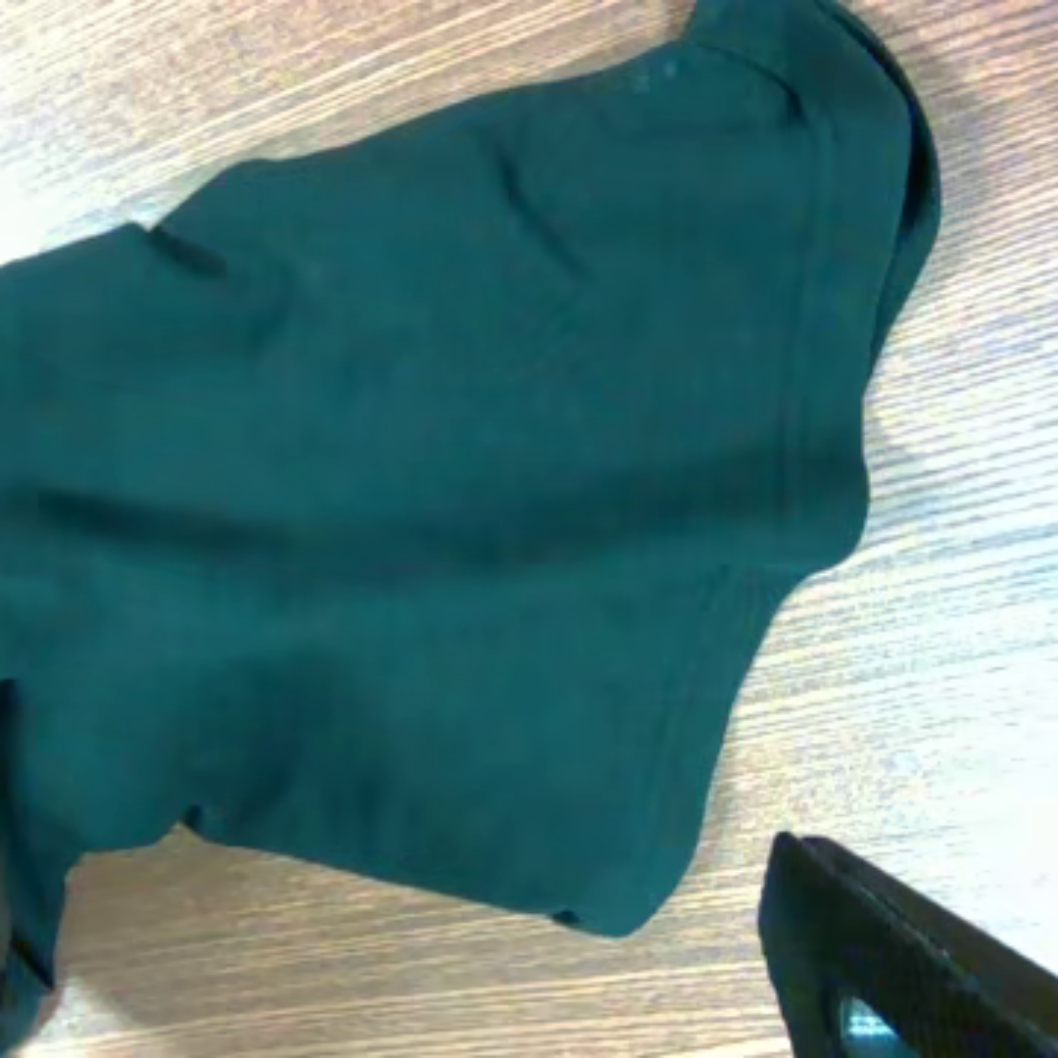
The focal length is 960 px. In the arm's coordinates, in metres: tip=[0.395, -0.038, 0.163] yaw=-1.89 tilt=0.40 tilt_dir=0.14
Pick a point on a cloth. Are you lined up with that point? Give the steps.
Cloth: pixel (274, 524)
Where the gripper would land: (520, 621)
Gap right in the picture: about -0.065 m
Gap up in the picture: about 0.024 m
Picture right, in the arm's axes = (cos(yaw), sin(yaw)) = (cos(-1.89), sin(-1.89)) = (-0.314, -0.949)
Picture up, in the arm's axes = (-sin(yaw), cos(yaw)) = (0.949, -0.314)
Move = gap right * picture right + gap up * picture up = -0.065 * (-0.314, -0.949) + 0.024 * (0.949, -0.314) = (0.043, 0.054) m
Goal = tip + move = (0.395, -0.038) + (0.043, 0.054) = (0.438, 0.016) m
Length of the move = sqrt(0.043^2 + 0.054^2) = 0.069 m
Lined up (within 0.02 m)? 0.069 >= 0.02, so no
